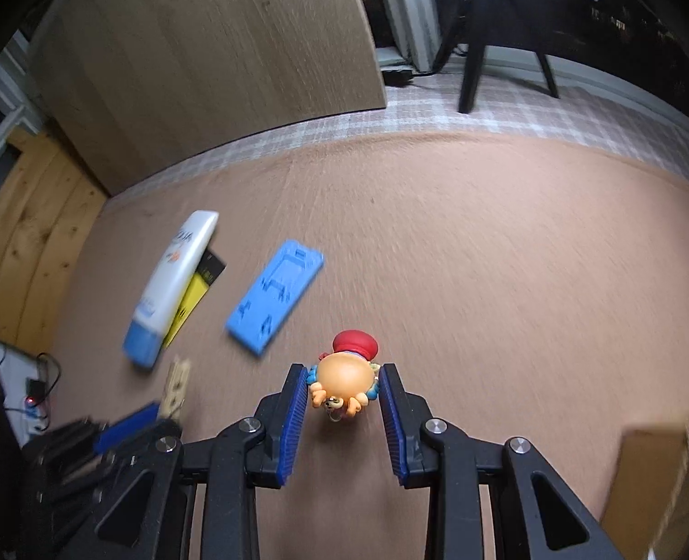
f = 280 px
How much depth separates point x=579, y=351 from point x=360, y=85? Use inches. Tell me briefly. by 4.8 inches
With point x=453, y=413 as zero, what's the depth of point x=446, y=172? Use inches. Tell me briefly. I'd say 2.6 inches.
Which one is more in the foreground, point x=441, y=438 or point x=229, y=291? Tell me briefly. Going with point x=441, y=438.
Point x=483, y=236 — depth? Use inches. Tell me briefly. Roughly 6.5 inches from the viewpoint.
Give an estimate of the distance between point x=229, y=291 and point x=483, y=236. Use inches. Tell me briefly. Roughly 7.3 inches in a straight line.
